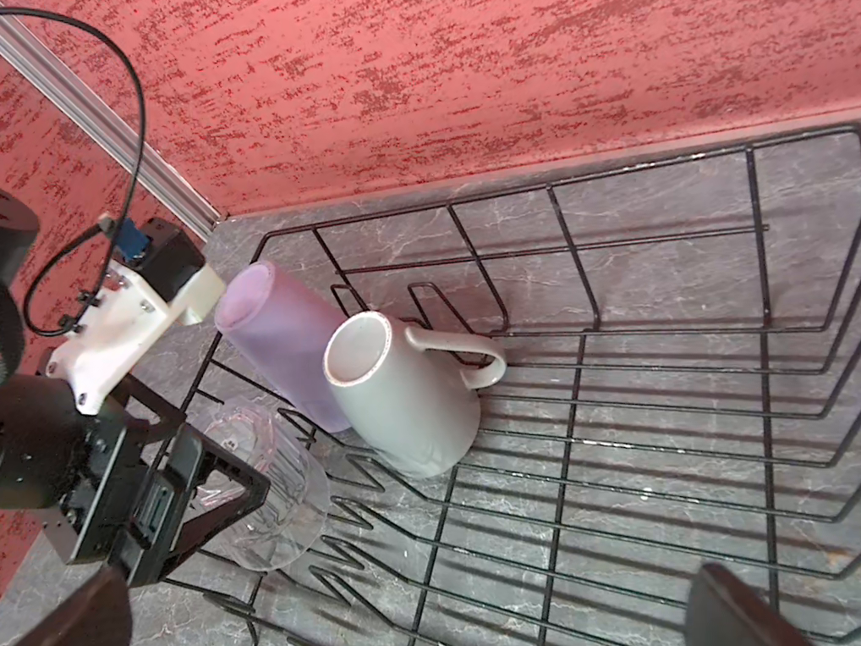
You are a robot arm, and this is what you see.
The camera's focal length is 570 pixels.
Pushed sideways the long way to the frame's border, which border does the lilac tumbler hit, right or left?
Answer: right
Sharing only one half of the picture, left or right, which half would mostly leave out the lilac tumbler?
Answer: right
